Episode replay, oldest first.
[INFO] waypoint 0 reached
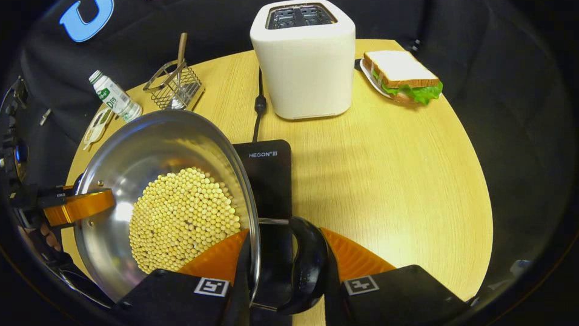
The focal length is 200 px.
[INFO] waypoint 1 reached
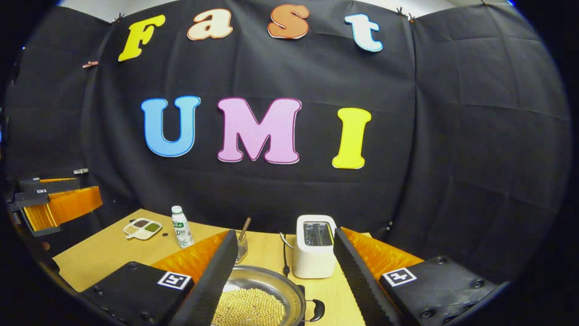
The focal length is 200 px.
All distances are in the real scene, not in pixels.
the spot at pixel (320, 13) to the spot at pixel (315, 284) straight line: 134.5 centimetres.
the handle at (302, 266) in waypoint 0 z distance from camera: 9.7 centimetres.
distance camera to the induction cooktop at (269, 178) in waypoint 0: 20.7 centimetres.
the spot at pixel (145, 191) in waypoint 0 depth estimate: 20.6 centimetres.
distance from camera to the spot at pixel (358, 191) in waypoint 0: 22.9 centimetres.
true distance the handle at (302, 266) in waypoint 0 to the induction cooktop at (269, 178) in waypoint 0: 12.3 centimetres.
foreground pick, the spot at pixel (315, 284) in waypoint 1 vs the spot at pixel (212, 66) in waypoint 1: The spot at pixel (315, 284) in waypoint 1.
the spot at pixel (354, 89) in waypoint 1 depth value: 83.3 centimetres.
